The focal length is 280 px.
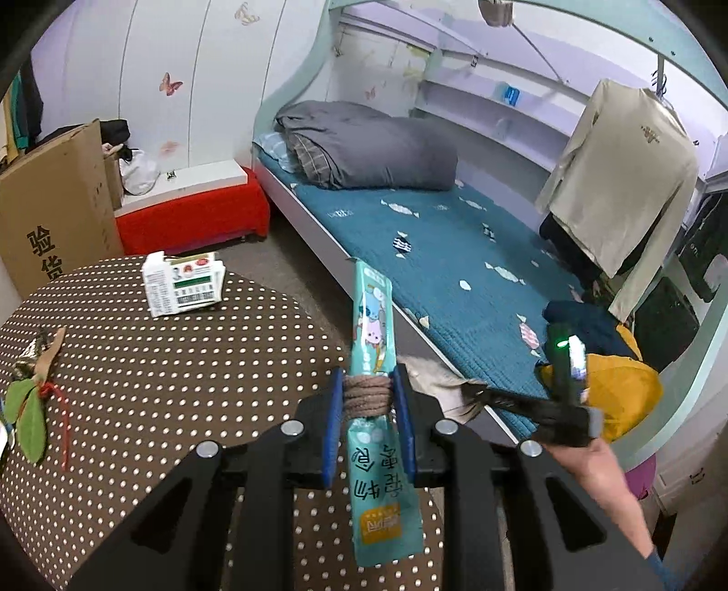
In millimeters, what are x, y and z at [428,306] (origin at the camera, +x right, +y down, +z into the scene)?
(164, 8, 725)

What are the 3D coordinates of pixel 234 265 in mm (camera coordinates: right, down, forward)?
(-649, -188, 1269)

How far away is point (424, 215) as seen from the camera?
3.728ft

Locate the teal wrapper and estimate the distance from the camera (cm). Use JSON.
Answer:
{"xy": [373, 364], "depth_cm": 12.0}

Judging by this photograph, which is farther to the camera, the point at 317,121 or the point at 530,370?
the point at 317,121

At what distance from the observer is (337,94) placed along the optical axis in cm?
135.2

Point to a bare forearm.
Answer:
(605, 491)

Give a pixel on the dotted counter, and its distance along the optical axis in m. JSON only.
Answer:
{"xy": [159, 387], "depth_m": 0.171}

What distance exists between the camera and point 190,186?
1.013m

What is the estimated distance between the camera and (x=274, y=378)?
205mm

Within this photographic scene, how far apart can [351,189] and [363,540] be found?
1233 mm

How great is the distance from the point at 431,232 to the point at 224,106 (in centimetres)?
124.3

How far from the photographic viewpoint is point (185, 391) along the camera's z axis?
0.576ft

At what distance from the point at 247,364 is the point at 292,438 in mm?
156

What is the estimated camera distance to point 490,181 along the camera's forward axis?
152.7 centimetres

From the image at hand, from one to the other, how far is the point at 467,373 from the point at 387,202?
2.689 ft

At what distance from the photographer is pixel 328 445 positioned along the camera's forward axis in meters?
0.071

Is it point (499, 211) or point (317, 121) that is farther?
point (499, 211)

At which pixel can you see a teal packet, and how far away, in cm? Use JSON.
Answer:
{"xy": [373, 328], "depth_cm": 13.0}

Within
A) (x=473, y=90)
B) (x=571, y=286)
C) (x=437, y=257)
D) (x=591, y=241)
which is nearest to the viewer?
(x=591, y=241)

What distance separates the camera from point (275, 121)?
4.105 ft
